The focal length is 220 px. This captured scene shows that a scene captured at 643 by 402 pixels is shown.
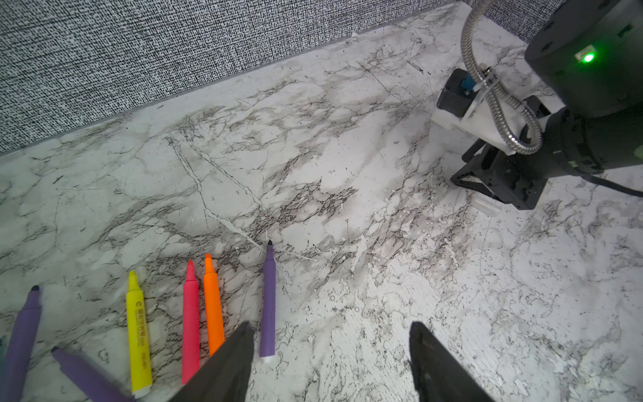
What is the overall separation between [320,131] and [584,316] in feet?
1.363

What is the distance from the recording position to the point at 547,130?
0.696 ft

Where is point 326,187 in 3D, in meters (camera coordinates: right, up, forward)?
(-0.004, 0.024, 0.332)

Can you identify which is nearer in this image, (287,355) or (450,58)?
(287,355)

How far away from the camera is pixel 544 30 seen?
0.551ft

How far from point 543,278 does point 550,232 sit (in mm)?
68

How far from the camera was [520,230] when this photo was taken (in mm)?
313

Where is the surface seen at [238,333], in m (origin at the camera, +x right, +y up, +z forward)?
(-0.033, -0.044, 0.083)

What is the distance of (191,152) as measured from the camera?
1.144 ft

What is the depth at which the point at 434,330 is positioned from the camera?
256 mm

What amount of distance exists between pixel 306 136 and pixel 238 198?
0.471ft

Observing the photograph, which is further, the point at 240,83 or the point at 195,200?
the point at 240,83

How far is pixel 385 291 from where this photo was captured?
0.272m

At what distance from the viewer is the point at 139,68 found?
382 millimetres

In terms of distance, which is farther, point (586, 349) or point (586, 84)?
point (586, 349)

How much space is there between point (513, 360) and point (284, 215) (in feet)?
1.007

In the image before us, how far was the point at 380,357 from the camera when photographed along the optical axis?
0.797 ft

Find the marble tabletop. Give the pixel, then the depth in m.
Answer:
[348,156], 0.358 m
